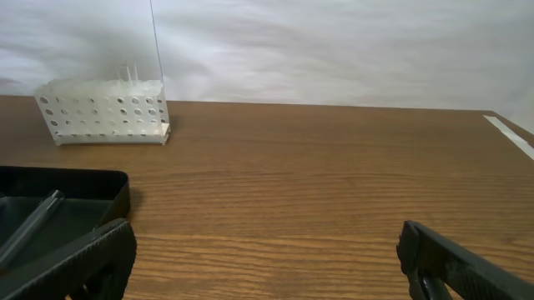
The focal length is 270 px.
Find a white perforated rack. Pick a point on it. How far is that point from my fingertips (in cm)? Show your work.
Where the fingertips would meet: pixel (266, 236), depth: about 9.9 cm
White perforated rack: pixel (104, 112), depth: about 43.1 cm
Ahead = object depth - fingertip depth = 43.1 - 9.9 = 33.2 cm
Right of the fingertips: about -25.6 cm
Down from the fingertips: about -9.4 cm
Total distance = sqrt(ahead^2 + right^2 + down^2) = sqrt(33.2^2 + (-25.6)^2 + (-9.4)^2) = 43.0 cm
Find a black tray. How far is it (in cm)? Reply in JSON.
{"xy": [95, 188], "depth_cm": 33.3}
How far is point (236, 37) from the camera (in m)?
0.553
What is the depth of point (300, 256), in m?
0.286
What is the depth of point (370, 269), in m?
0.275
